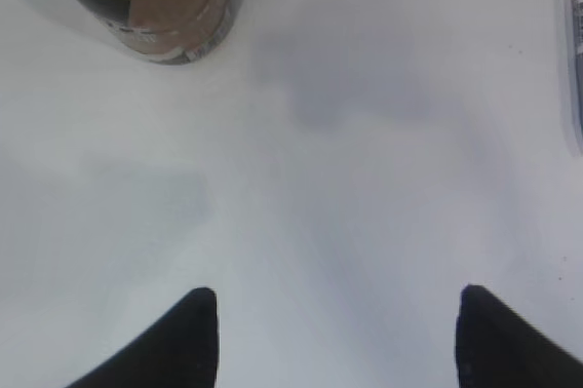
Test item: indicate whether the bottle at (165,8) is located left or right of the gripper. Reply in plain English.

Relative to my fingers, the bottle at (165,8) is on my left.

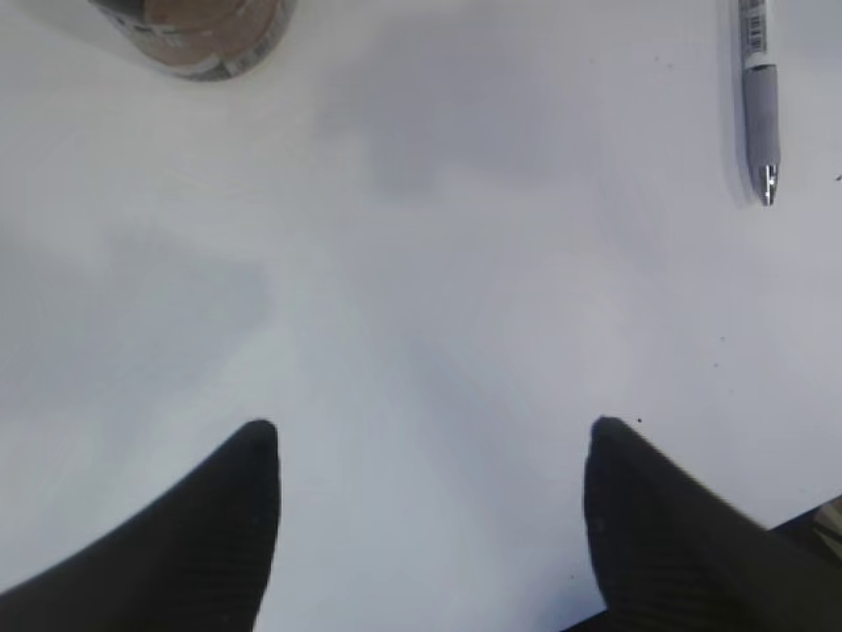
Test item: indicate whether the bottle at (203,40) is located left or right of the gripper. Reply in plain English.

Relative to my fingers, the bottle at (203,40) is on my left.

